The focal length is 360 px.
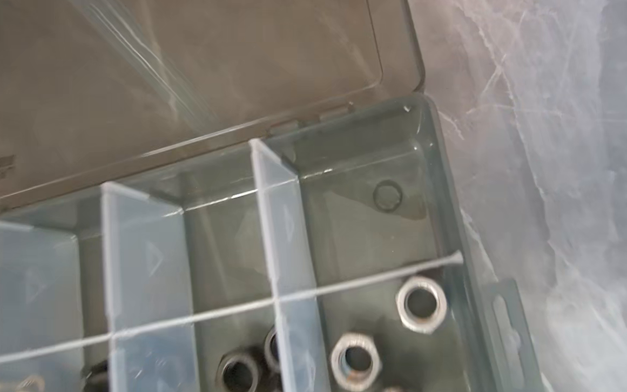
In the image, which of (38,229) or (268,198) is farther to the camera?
(38,229)

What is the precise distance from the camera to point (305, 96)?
21.8 centimetres

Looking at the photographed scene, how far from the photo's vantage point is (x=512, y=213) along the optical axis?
6.79 inches

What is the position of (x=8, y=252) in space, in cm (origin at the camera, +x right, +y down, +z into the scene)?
(-15.2, 2.8, 20.2)

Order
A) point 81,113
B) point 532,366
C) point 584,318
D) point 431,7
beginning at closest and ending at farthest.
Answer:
point 532,366
point 584,318
point 431,7
point 81,113

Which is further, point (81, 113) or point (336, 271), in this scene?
point (81, 113)

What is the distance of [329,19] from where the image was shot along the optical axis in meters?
0.224

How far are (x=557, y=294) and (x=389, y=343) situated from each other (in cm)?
8.4

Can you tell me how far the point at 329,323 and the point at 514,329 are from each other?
9.1 centimetres

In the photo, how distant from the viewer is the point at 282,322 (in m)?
0.139

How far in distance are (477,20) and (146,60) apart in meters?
0.207

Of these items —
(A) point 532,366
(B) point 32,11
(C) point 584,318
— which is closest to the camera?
(A) point 532,366

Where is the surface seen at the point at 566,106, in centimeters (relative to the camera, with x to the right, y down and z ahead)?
(13.0, -4.3, 17.5)

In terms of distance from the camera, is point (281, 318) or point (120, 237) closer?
point (281, 318)

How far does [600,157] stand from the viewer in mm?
165

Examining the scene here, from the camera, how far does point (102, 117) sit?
0.851ft

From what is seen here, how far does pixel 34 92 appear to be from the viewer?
0.281 m

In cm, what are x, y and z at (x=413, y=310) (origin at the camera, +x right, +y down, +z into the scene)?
(5.1, 5.4, 17.6)

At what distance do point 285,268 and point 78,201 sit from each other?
11.6 cm

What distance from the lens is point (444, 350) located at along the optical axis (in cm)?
16.8

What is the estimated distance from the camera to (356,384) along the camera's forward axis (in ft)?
0.558

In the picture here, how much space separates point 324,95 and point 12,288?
0.186 m

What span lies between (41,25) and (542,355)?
37.6 cm
